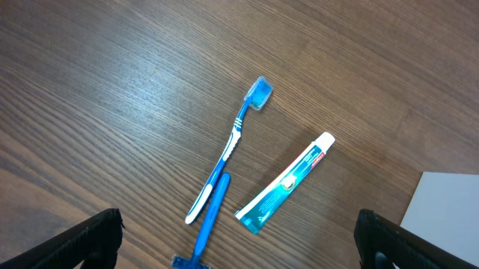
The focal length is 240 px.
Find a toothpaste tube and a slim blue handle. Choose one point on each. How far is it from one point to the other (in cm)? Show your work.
Toothpaste tube: pixel (253, 216), depth ≈ 27.3 cm
Slim blue handle: pixel (213, 208), depth ≈ 26.3 cm
Offset across the image ≈ 4.5 cm
Depth offset = 27.3 - 26.3 = 1.0 cm
Straight-line distance = √(offset across the image² + depth offset²) = √(4.5² + 1.0²) = 4.6 cm
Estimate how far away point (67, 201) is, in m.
0.256
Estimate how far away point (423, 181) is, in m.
0.304
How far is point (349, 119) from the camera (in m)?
0.309
